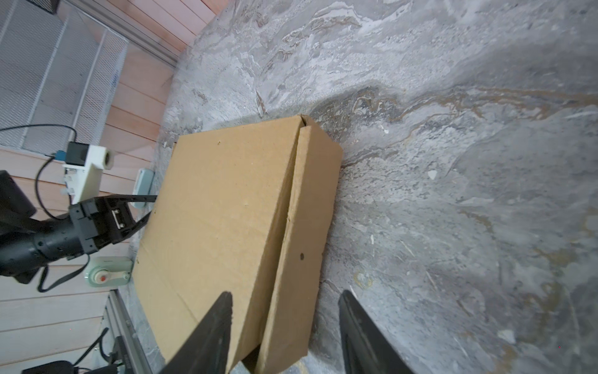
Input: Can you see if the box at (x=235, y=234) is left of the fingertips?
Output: Yes.
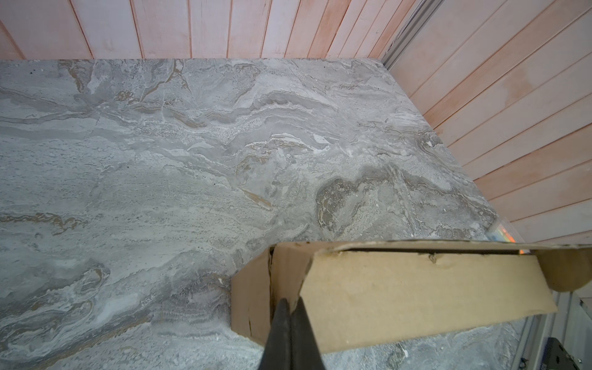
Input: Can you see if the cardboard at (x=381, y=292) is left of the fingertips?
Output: No.
